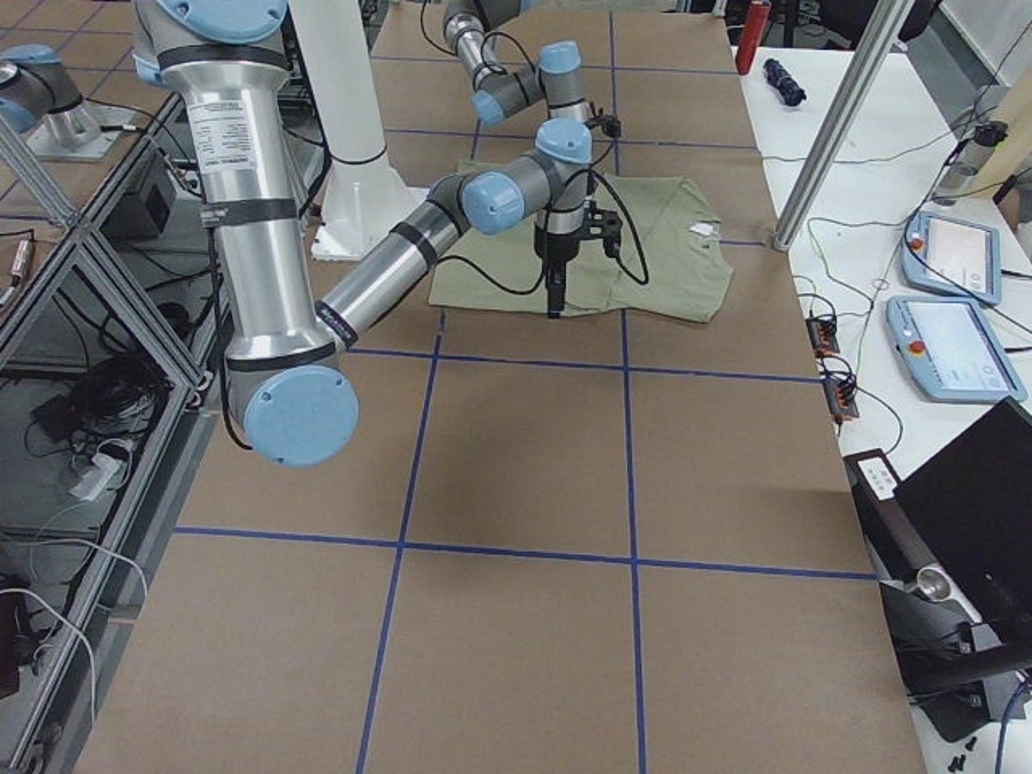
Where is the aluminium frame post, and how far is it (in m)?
(884, 28), 1.019 m
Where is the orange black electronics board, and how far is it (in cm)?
(840, 387), 128.3 cm
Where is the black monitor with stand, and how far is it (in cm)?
(948, 537), 92.8 cm
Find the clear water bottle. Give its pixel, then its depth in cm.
(987, 134), 155.7 cm
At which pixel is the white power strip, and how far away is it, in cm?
(104, 468), 184.7 cm
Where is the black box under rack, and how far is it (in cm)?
(142, 213), 242.6 cm
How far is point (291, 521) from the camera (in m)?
1.044
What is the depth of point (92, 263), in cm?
160.6
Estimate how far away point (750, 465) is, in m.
1.108
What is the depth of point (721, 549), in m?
1.016
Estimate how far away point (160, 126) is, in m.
1.839
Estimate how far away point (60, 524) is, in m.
1.787
